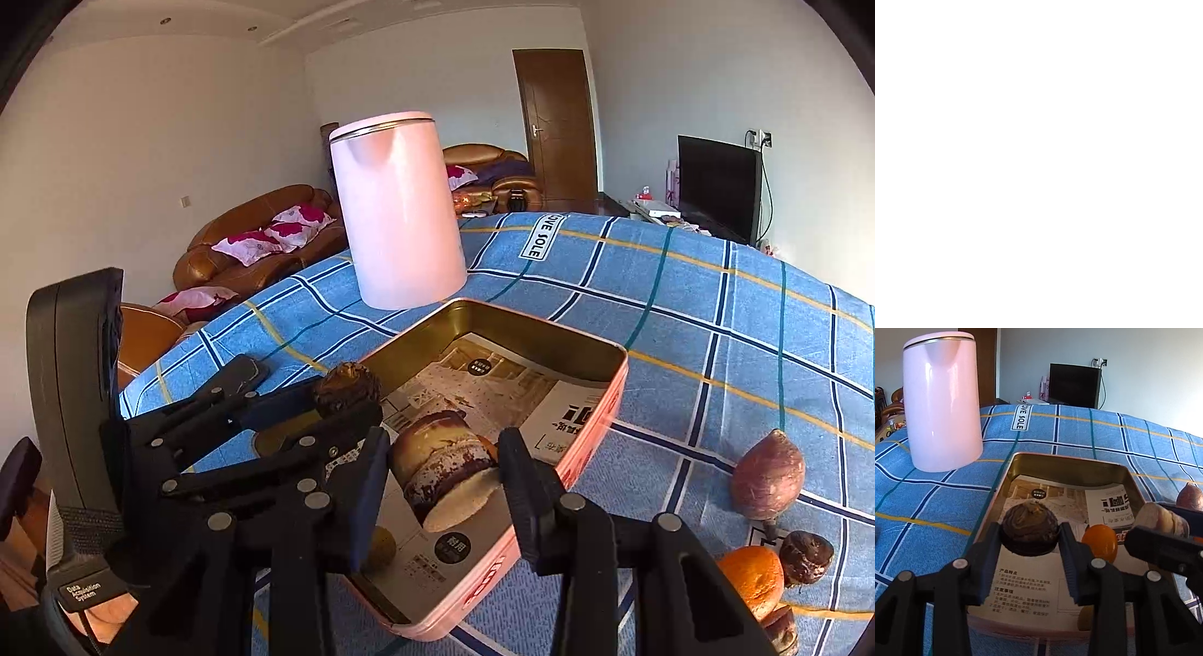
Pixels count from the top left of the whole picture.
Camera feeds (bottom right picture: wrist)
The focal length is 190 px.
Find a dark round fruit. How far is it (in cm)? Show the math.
Pixel: (1030, 531)
Endpoints: (1001, 527), (1058, 529)
Span in pixels = √((1058 - 1001)² + (529 - 527)²) = 57 px
True span ≈ 3.5 cm
Distance = focal length × true span / span in pixels = 190 × 3.5 / 57 = 11.7 cm
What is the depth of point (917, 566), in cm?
13.7
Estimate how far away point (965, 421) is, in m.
0.272
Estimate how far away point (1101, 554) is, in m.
0.139
